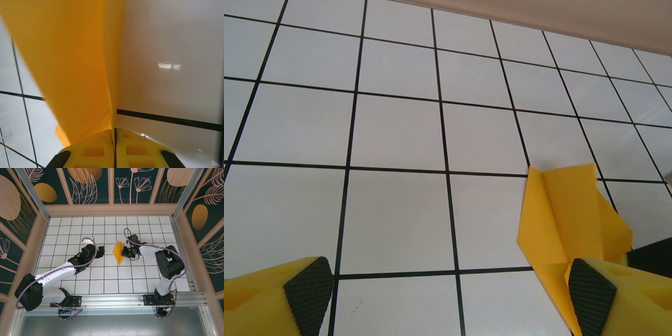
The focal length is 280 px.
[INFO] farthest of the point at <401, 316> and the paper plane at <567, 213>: the paper plane at <567, 213>
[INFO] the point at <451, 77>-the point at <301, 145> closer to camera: the point at <301, 145>
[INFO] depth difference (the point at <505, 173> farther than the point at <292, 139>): 4 cm
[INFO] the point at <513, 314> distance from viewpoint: 24 cm
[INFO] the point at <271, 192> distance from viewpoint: 24 cm
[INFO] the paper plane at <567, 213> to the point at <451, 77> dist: 22 cm
